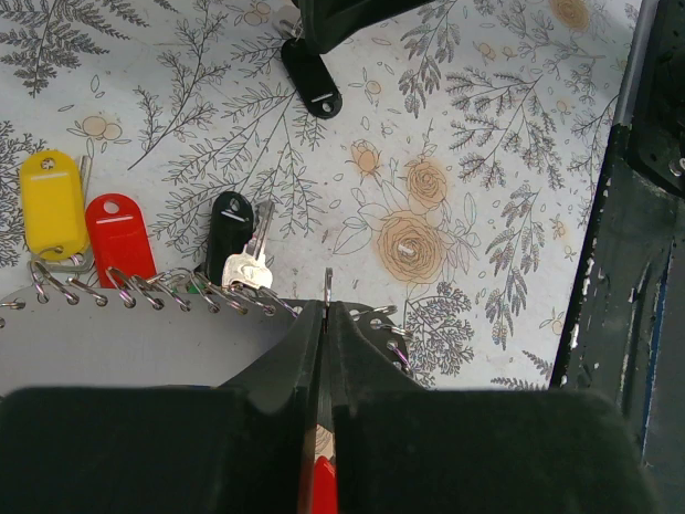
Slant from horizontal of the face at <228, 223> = 12°
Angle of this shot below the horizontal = 65°
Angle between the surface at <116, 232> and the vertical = 85°
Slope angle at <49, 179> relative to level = 6°
